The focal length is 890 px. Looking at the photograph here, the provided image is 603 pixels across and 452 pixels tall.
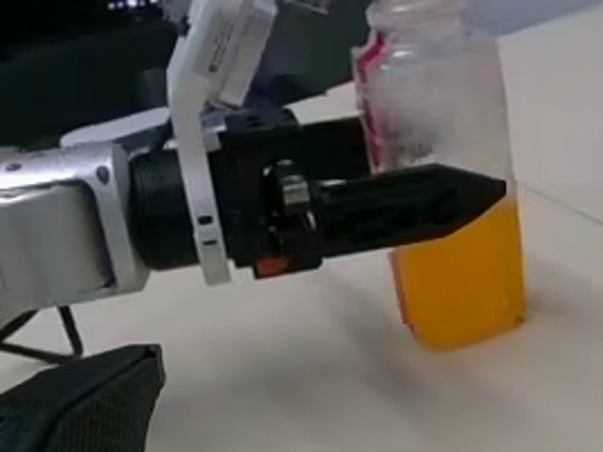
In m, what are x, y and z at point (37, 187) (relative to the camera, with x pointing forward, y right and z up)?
(0.325, -0.093, 0.013)

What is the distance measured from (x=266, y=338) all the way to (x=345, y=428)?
8.8 cm

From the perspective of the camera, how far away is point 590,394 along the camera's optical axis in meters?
0.332

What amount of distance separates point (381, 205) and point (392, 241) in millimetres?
17

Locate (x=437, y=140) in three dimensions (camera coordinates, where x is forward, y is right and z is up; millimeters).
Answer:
(344, 54, 33)

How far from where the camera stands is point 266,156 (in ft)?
1.087

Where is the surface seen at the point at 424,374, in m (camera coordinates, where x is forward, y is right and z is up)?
(0.370, 0.053, -0.064)

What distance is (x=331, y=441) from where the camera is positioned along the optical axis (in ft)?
1.124

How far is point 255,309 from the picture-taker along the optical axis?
0.451m

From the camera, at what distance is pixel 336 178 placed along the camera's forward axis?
0.355 m

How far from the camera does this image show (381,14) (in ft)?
1.124

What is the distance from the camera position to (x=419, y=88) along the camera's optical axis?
1.108ft

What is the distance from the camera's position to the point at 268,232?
0.333 m

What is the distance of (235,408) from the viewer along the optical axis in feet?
1.242

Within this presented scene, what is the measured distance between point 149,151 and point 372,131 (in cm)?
8.7

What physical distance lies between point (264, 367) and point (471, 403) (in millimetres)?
103

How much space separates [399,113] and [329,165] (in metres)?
0.034
